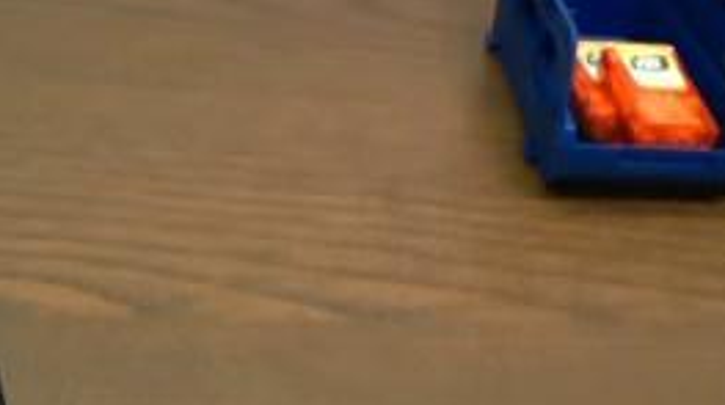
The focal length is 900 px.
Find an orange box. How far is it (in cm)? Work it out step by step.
Location: (665, 114)
Edges: (607, 95), (698, 95)
Span in the image = 698 - 607 = 91 px
True span ≈ 4.0 cm
Depth = focal length · true span / span in the image = 900 · 4.0 / 91 = 39.6 cm
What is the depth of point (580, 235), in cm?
37.8
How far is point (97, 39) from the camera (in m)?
0.45
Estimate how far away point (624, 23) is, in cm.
50.0
